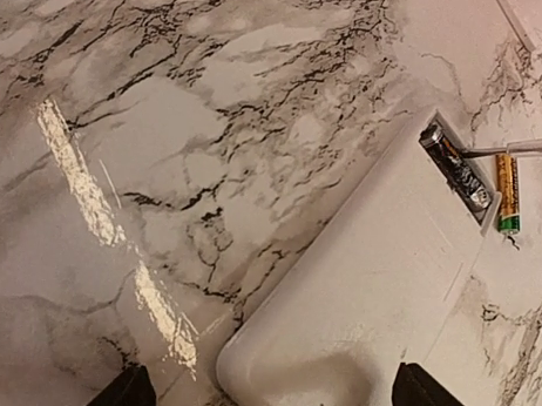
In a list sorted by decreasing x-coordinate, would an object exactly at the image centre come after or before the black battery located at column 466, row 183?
after
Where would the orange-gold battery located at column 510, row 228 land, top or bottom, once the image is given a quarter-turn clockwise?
bottom
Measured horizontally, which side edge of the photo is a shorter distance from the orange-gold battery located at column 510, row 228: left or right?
right
